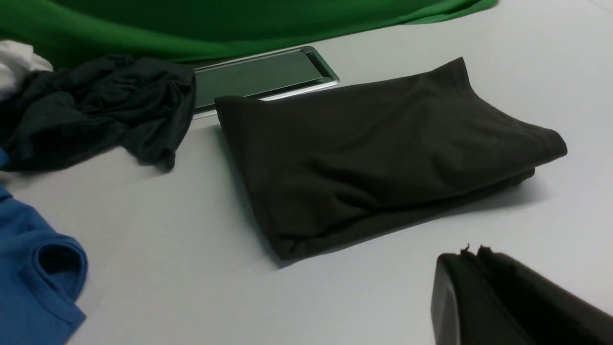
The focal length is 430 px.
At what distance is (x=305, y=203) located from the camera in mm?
437

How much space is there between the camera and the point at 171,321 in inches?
15.35

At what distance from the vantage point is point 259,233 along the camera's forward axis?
1.509ft

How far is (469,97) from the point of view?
1.956ft

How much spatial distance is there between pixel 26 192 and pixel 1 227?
3.22 inches

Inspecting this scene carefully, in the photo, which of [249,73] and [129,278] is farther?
[249,73]

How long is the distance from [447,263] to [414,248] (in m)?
0.350

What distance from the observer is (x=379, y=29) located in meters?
0.781

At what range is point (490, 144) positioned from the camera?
487 mm

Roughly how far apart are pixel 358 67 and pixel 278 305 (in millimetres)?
429

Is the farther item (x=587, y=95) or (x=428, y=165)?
(x=587, y=95)

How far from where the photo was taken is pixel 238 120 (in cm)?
51.7

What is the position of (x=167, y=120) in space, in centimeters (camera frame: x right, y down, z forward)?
(-18.6, -7.6, 57.4)

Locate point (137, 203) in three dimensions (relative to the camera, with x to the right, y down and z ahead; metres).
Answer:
(-0.193, 0.029, 0.489)

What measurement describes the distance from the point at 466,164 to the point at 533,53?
380 mm

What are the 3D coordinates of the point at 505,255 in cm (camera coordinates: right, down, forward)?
(19.9, 7.8, 43.9)

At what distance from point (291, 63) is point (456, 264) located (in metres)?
0.628

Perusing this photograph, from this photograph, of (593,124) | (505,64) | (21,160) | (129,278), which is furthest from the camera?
(505,64)

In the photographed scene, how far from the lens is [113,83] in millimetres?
564

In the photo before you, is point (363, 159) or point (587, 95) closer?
point (363, 159)

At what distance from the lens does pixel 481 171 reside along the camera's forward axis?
463 mm

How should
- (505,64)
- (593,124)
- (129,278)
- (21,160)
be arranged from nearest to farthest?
(129,278), (21,160), (593,124), (505,64)
